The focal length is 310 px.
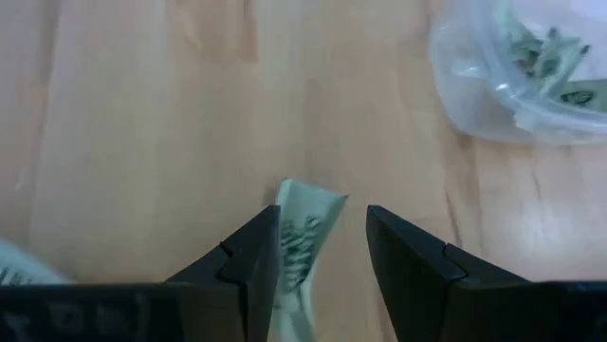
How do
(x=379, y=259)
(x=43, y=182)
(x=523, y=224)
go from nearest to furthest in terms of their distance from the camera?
(x=379, y=259), (x=43, y=182), (x=523, y=224)

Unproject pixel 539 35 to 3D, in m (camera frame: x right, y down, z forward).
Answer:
(0.149, -0.084, 0.192)

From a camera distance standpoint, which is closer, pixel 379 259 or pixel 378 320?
pixel 379 259

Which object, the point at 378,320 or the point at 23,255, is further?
the point at 378,320

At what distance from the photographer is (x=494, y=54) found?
0.403 ft

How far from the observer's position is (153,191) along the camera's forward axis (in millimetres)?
124

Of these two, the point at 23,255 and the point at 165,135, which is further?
the point at 165,135

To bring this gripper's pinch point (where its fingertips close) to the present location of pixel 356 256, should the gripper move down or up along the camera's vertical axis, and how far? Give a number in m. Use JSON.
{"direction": "down", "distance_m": 0.019}

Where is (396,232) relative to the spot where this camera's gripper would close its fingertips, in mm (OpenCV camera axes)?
(16, -1, -24)

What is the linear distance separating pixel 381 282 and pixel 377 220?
0.019 m

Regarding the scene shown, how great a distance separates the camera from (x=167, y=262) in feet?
0.388

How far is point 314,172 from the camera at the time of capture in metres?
0.140

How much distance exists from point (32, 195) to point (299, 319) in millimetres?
111

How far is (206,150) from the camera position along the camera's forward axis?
13.3cm

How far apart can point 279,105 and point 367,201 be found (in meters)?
0.060

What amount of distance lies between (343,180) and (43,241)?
0.392 ft

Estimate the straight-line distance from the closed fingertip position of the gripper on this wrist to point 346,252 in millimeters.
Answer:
31

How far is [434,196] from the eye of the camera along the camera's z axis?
0.149m

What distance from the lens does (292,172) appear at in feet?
0.453

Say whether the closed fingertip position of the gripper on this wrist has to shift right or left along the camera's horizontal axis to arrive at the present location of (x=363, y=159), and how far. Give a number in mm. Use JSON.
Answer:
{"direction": "right", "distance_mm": 18}

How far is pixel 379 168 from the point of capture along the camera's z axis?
147 millimetres

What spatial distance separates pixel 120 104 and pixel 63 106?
0.022m

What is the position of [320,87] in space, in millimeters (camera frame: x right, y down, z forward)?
(9, -40, 153)

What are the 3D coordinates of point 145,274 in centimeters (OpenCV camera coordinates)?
(-5.9, 3.9, 11.6)

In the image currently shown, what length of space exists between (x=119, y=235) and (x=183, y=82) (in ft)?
0.229

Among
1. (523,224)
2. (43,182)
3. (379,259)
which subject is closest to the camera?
(379,259)

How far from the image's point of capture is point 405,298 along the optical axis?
80mm
